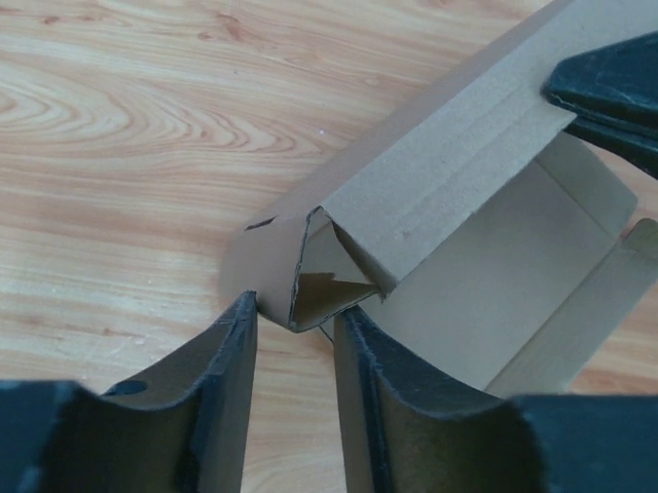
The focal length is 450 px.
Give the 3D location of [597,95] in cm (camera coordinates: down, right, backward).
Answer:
(-4.2, 7.4, -12.8)

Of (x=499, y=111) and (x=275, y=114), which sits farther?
(x=275, y=114)

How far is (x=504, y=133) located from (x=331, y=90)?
0.187 metres

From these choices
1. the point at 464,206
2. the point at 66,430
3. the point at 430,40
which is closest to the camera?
the point at 66,430

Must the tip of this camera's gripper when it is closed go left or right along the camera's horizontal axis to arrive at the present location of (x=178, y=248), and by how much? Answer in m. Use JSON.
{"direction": "left", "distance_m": 0.073}

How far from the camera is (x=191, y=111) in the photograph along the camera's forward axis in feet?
0.893

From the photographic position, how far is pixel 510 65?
139 millimetres

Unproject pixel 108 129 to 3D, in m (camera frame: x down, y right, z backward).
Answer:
(-0.070, -0.132, -0.257)

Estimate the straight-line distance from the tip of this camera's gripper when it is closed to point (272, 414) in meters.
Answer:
0.109

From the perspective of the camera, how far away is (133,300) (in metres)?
0.232

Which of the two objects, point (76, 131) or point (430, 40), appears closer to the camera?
point (76, 131)

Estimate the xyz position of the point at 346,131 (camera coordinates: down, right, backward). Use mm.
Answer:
(-74, 11, -291)

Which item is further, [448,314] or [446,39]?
[446,39]

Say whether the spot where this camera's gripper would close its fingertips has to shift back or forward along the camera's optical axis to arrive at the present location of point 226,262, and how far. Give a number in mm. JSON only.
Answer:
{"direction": "forward", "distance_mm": 88}

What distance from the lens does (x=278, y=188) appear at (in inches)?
10.56

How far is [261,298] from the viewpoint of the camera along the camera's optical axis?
14.2cm

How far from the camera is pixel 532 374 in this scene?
10.54 inches

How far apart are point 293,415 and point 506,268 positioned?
0.158 metres

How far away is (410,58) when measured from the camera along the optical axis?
31.9 cm

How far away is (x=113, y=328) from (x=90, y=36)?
0.187 m

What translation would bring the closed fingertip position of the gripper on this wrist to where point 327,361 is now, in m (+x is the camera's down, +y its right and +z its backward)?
(0.044, 0.010, -0.096)

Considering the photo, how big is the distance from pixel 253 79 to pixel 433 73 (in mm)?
127

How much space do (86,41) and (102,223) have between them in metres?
0.124

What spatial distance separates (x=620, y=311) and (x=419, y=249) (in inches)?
9.44

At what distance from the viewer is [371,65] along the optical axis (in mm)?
311

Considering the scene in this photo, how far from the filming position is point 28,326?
8.56 inches

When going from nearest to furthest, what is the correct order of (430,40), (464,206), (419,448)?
1. (419,448)
2. (464,206)
3. (430,40)
